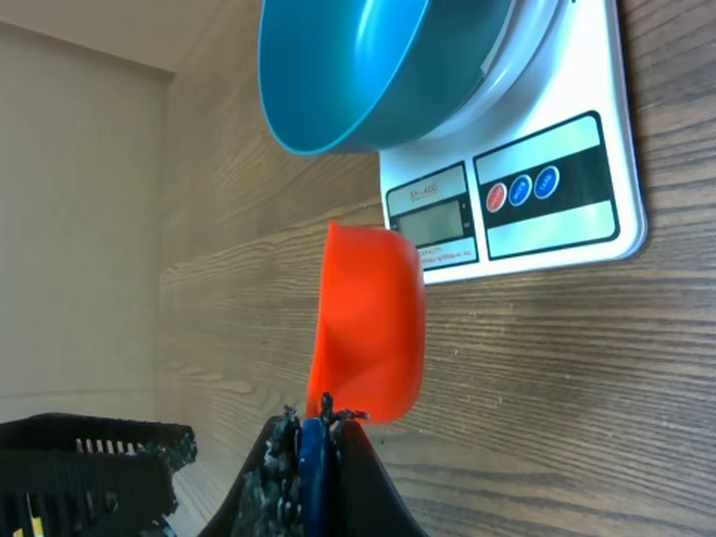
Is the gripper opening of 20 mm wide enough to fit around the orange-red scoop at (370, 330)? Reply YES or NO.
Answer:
NO.
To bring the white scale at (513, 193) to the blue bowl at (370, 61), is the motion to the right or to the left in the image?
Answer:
Left.
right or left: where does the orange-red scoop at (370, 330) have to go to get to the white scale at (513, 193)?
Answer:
Right.
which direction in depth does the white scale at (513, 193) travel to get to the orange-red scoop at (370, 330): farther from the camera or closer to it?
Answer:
Closer.
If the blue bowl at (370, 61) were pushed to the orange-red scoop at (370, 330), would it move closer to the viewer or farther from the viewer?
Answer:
Closer.
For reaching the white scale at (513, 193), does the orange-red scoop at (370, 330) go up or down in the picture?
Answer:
Up.
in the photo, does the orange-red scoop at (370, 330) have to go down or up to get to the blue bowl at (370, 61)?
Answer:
Up.
